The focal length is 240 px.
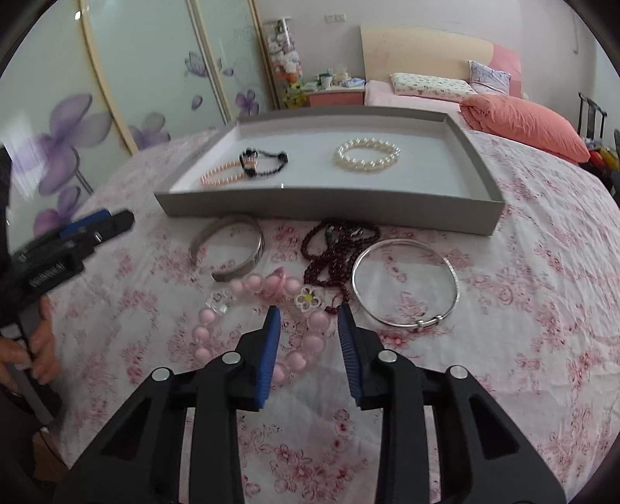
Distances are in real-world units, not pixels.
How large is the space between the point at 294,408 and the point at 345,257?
10.1 cm

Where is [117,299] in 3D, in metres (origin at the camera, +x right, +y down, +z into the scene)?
(-0.183, 0.045, 0.171)

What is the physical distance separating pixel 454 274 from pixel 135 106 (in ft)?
4.149

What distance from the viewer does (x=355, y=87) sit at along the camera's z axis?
4.920 ft

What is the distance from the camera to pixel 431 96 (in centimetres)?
122.4

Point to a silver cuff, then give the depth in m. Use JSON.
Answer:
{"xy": [236, 248], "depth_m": 0.186}

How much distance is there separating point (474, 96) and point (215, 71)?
153.4 centimetres

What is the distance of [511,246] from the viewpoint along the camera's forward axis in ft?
0.464

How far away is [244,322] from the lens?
0.142m

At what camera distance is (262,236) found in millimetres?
186

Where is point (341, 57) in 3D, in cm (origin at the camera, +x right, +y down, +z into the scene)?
(27.7, -167.0, 153.6)

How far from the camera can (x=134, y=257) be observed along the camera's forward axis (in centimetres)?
20.4

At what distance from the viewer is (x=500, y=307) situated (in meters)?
0.116

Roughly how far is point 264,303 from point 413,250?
0.108 meters

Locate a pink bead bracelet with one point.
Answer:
(204, 332)

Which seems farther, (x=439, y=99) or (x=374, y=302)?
(x=439, y=99)

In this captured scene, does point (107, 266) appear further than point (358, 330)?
Yes

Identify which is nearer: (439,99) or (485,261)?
(485,261)

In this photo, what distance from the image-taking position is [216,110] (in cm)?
128.1

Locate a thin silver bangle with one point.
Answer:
(407, 285)
